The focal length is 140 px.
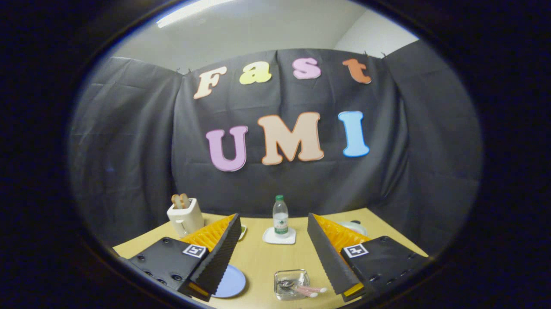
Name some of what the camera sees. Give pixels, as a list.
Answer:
- blue plate (230,282)
- pink-handled cutlery (304,289)

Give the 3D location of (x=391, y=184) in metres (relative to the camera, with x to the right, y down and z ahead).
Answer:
(0.719, 0.201, 0.642)

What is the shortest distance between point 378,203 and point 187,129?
1.45 metres

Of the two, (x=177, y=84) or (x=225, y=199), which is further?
(x=177, y=84)

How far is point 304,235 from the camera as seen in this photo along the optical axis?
508mm

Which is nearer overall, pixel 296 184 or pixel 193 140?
pixel 296 184

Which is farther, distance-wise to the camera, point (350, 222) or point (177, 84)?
point (177, 84)

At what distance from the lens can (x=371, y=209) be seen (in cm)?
66.5

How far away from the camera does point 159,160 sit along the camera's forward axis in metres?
0.80

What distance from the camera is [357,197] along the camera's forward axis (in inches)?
27.01

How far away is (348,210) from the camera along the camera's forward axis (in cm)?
69.2

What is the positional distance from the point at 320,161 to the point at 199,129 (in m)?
0.85

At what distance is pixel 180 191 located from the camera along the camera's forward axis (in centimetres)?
88.0

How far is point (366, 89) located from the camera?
71.3cm

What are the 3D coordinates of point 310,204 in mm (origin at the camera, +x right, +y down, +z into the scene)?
(203, 329, 751)

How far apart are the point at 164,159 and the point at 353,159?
130.4cm

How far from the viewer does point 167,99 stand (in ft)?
2.90

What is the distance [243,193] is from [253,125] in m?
0.48
